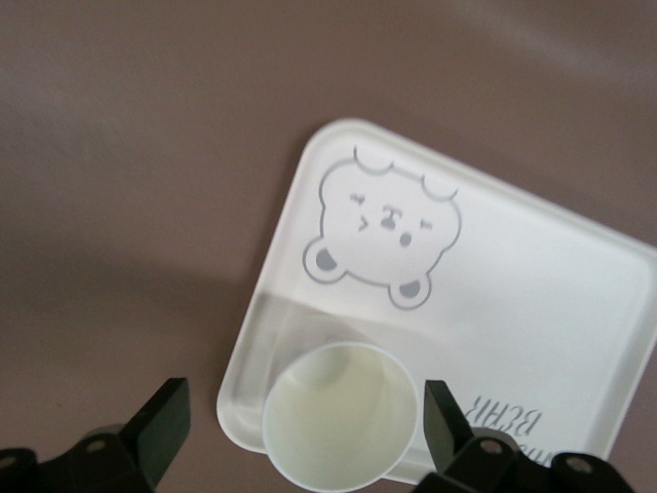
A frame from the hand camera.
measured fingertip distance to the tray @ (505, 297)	18.7 cm
